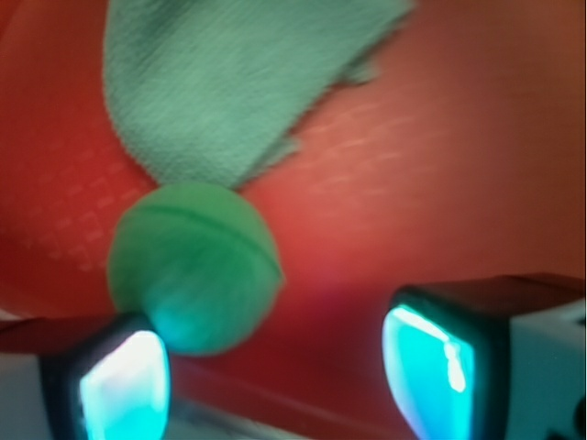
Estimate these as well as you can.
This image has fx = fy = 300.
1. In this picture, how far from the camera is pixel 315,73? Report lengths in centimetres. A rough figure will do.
~10 cm
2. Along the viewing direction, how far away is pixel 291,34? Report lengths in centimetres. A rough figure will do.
~10 cm
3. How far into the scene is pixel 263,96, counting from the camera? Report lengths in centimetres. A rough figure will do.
~10 cm
